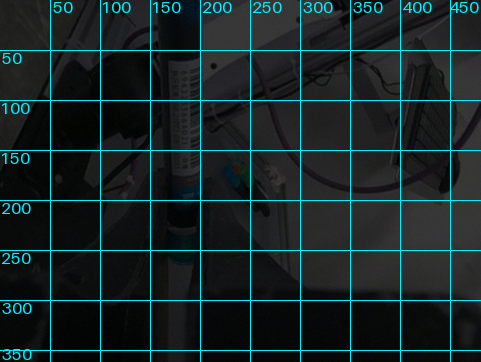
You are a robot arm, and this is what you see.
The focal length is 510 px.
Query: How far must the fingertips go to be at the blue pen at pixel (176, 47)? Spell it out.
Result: six centimetres
